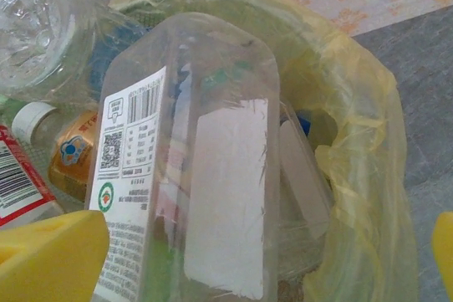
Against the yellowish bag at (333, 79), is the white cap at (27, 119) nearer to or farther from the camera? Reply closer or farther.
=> farther
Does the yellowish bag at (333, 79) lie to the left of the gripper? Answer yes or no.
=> no
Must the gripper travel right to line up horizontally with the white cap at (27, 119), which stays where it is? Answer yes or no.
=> no
